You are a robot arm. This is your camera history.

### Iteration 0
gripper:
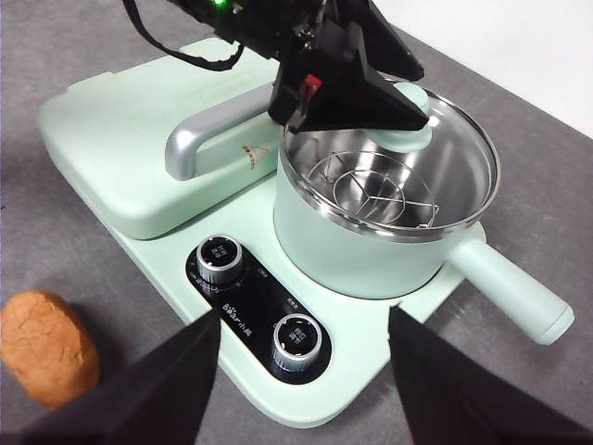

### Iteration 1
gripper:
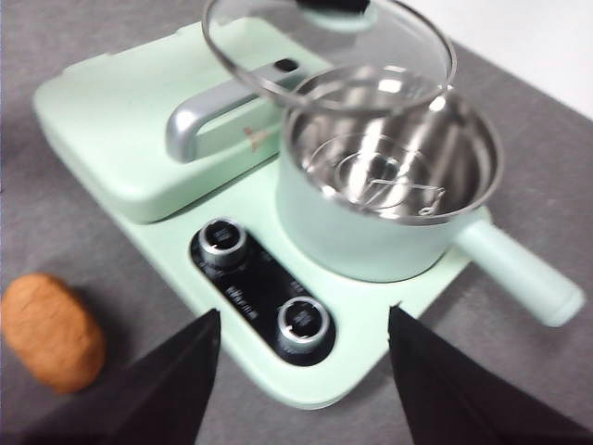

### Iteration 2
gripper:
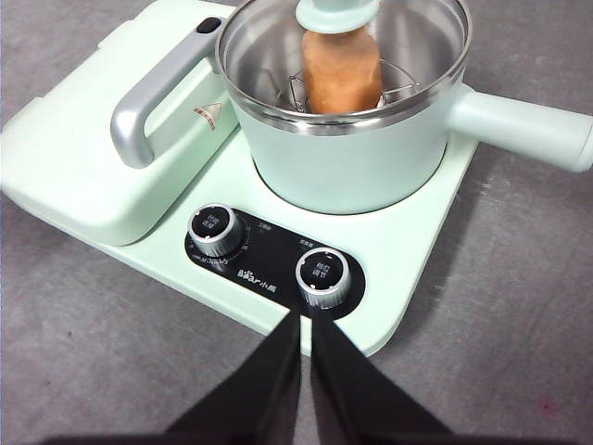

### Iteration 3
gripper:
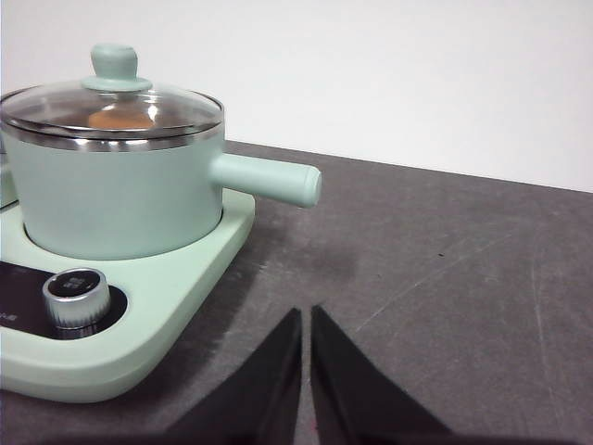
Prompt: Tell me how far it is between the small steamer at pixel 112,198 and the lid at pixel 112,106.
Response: roughly 0.062 m

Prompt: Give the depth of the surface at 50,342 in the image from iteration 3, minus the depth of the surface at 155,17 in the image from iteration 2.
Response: -0.194 m

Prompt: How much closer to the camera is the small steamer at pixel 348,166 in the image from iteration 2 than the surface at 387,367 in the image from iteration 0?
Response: 0.098 m

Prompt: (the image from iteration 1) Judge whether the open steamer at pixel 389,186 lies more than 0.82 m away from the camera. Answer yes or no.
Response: no

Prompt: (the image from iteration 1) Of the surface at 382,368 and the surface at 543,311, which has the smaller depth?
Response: the surface at 543,311

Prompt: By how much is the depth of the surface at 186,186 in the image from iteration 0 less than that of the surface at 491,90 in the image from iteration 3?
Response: 0.326 m

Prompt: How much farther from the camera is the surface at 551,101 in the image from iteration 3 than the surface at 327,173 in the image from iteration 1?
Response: 0.293 m

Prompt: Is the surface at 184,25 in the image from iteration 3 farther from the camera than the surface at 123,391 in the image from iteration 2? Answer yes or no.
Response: yes

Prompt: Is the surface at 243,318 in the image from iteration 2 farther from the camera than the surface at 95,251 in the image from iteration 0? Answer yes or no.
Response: no

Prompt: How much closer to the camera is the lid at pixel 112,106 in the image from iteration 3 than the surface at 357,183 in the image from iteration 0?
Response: 0.083 m

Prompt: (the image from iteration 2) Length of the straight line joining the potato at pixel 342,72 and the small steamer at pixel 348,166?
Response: roughly 0.058 m

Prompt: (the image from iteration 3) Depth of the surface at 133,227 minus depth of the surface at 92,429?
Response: roughly 0.050 m

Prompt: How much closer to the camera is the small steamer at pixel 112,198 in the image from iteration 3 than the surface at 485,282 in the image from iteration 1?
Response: 0.127 m

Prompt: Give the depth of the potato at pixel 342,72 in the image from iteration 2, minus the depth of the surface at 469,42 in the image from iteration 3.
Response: -0.375 m

